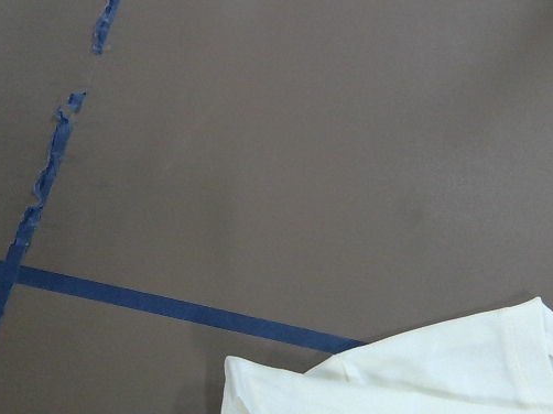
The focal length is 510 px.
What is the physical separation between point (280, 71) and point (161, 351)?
190 mm

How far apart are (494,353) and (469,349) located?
0.015 meters

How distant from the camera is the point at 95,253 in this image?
28.9 cm

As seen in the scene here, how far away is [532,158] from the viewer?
0.347 meters

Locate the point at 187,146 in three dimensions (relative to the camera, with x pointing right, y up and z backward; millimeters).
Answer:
(-54, 37, -314)

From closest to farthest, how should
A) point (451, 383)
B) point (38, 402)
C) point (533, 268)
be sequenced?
point (38, 402) → point (451, 383) → point (533, 268)

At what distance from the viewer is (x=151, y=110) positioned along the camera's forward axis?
317 mm

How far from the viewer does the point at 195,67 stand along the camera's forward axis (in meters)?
0.330

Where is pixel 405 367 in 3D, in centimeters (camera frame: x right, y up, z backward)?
(7.3, -9.1, -29.3)

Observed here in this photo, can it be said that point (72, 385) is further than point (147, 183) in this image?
No

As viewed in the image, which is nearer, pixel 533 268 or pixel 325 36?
pixel 533 268

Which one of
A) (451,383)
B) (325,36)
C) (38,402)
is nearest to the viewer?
(38,402)

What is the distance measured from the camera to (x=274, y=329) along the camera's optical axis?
0.291 metres

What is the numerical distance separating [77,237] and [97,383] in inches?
3.16

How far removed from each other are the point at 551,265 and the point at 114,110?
291mm

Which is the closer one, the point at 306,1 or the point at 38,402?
the point at 38,402

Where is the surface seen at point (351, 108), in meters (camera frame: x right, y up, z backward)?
(0.050, 0.065, -0.337)

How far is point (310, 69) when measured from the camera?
0.341 metres

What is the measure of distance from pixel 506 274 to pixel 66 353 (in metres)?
0.261

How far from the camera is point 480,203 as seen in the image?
0.332 metres

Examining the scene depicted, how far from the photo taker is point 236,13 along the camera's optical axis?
345 mm

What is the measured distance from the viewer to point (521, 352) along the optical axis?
304 millimetres

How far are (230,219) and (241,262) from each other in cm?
2.7
